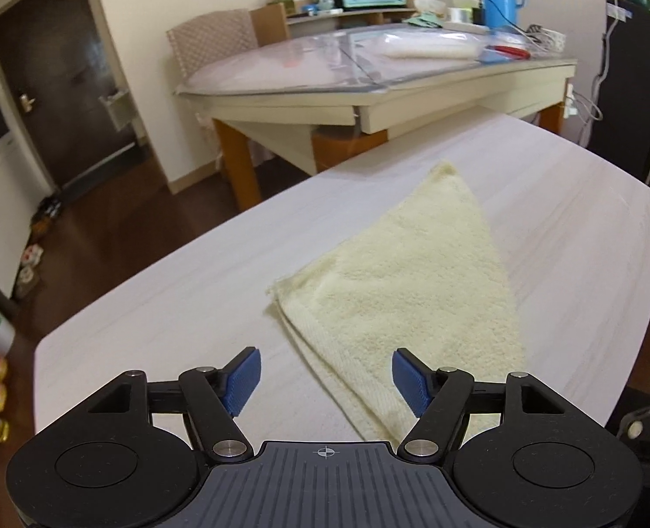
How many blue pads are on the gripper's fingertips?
Two
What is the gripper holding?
The gripper isn't holding anything; its jaws are open and empty.
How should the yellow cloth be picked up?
Pinch an edge or corner gently
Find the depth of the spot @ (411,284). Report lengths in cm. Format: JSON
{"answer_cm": 25}
